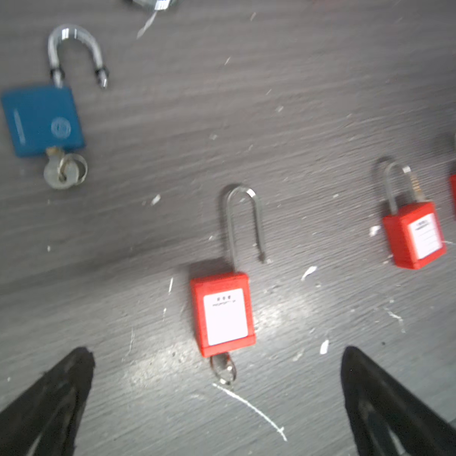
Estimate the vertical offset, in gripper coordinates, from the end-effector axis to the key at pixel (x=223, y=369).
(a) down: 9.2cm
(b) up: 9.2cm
(a) down: 9.2cm
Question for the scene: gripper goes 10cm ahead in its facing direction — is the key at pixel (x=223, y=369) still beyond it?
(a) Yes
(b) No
(b) No
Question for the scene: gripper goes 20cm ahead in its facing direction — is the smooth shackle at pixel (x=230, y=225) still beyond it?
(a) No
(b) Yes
(a) No
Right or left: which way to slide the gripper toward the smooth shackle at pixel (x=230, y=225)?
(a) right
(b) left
(a) right
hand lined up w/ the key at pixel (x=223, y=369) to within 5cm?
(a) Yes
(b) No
(b) No
